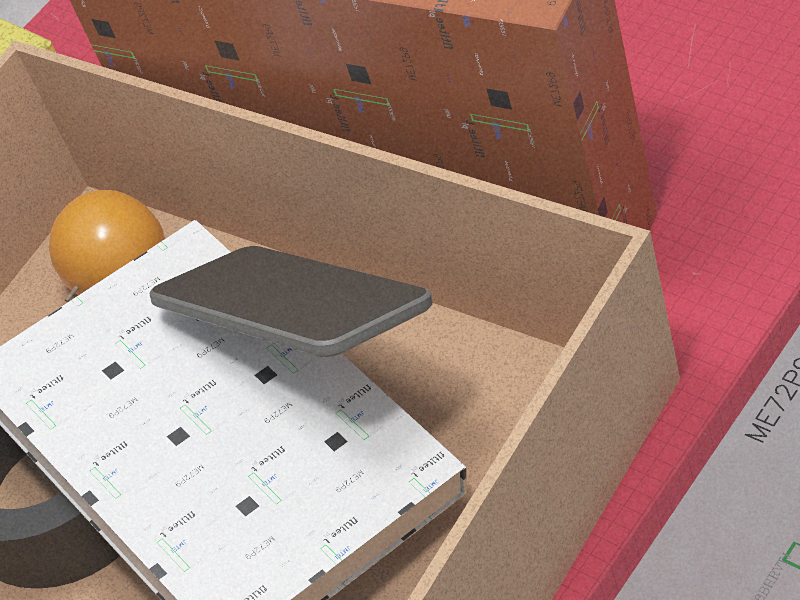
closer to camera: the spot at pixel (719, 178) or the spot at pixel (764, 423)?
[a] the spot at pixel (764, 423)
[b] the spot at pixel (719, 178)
[b] the spot at pixel (719, 178)
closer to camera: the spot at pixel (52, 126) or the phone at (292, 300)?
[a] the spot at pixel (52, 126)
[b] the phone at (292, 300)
[b] the phone at (292, 300)
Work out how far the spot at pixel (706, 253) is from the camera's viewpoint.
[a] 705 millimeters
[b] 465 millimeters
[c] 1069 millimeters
[c] 1069 millimeters
